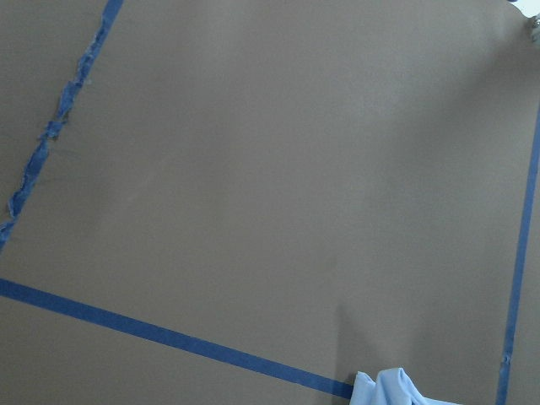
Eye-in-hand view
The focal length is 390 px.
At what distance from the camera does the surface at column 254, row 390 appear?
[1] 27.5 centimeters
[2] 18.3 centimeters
[1]
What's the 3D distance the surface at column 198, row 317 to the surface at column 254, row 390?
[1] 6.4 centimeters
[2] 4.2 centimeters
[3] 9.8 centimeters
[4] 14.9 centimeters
[1]
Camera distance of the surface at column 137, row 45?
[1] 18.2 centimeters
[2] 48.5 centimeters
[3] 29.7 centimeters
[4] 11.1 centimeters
[3]
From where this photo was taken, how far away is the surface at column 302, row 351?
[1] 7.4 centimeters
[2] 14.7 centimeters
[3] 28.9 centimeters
[3]
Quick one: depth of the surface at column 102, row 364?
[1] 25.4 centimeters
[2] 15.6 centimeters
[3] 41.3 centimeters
[1]
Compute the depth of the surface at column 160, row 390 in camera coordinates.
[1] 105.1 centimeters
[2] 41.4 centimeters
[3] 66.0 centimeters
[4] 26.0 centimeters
[4]
